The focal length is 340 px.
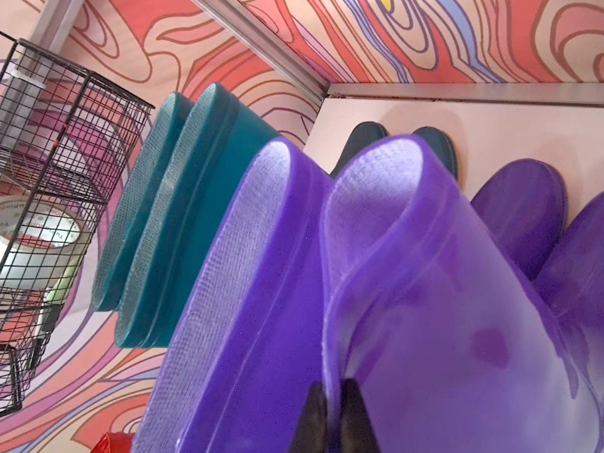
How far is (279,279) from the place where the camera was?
0.14 metres

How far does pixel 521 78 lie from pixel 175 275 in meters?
0.41

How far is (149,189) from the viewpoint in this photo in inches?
10.67

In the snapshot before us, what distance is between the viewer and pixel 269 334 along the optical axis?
143 millimetres

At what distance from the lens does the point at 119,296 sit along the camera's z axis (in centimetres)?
27.8

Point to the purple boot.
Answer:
(470, 324)

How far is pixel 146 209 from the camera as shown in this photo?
272 mm

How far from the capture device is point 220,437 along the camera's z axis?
148 mm

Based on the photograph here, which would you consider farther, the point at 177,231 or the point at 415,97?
the point at 415,97

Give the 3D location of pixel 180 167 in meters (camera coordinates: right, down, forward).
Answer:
(-0.080, -0.038, 0.234)

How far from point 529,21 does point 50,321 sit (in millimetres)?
592

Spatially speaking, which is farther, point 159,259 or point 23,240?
point 23,240

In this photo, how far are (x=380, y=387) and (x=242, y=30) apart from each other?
1.917ft

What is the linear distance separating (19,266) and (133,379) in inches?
13.89

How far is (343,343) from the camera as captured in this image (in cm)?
8.9

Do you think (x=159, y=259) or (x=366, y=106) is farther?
(x=366, y=106)

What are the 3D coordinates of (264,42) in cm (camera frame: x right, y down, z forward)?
(-6.2, -29.8, 57.5)

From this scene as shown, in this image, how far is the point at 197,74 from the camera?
1.822 feet
